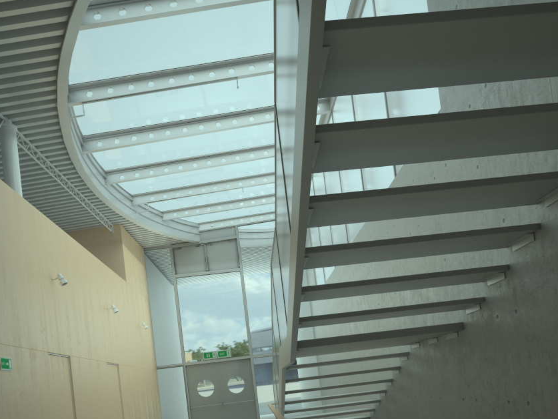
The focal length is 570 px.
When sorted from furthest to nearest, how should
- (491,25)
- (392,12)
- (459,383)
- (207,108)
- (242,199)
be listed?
(242,199) > (207,108) > (392,12) > (459,383) > (491,25)

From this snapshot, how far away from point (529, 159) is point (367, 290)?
1.36 m

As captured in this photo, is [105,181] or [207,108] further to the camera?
[105,181]

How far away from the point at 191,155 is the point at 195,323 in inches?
238

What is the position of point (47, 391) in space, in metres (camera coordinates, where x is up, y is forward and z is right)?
(-2.40, 7.34, -3.14)

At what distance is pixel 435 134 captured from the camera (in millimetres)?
2876

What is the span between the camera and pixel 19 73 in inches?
295

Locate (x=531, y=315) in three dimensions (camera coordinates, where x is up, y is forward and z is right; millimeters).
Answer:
(-691, 3735, 1695)

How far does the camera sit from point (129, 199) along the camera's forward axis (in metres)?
13.8

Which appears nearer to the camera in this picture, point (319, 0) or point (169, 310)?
point (319, 0)

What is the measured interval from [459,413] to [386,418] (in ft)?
10.4

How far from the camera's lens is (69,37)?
7.00m

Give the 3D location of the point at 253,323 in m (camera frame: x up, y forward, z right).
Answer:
(-3.29, 16.52, -0.77)

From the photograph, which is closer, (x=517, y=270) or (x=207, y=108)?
(x=517, y=270)

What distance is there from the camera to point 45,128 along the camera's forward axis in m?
8.92

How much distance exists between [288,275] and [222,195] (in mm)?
10872

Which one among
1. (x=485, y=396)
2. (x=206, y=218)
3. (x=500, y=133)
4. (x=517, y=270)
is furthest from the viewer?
(x=206, y=218)

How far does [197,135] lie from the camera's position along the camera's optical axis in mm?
11439

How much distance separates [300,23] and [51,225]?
742 centimetres

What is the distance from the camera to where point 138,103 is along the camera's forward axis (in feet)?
32.3

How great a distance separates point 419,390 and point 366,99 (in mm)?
4043

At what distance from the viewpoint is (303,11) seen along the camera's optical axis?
235cm

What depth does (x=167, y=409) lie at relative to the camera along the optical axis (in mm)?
15636
